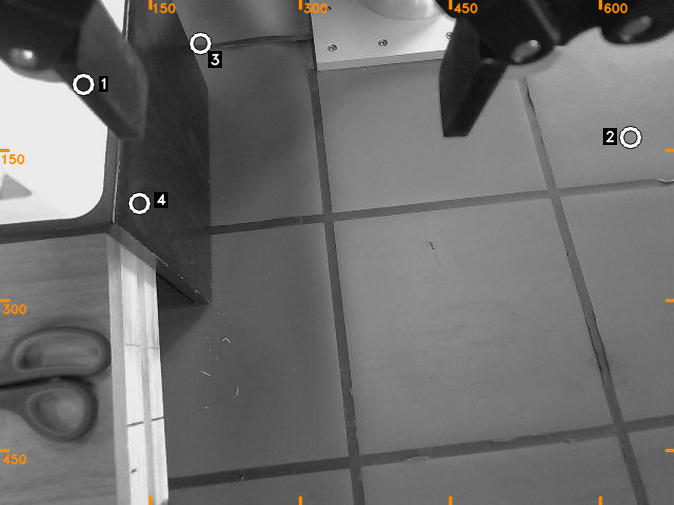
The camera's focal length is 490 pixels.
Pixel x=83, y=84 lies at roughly 109mm from the camera.
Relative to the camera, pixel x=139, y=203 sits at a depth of 325mm.
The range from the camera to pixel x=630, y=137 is 533mm.
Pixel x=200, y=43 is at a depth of 586mm.
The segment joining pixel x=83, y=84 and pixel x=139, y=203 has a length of 227mm.
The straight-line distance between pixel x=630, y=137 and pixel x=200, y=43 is 499mm.
